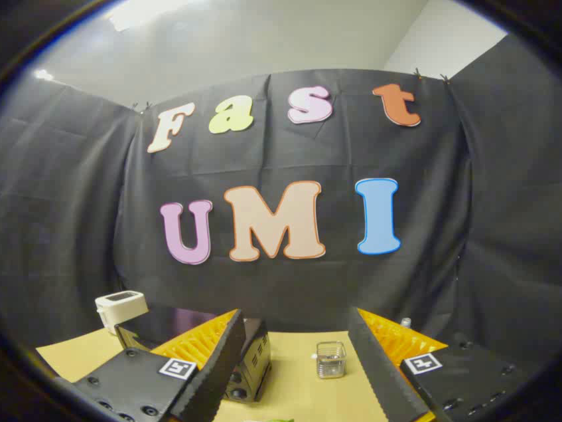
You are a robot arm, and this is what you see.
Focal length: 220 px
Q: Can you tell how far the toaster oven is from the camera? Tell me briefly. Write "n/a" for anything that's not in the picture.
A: The toaster oven has a depth from the camera of 12.5 inches.
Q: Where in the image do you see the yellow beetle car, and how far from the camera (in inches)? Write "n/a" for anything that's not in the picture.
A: n/a
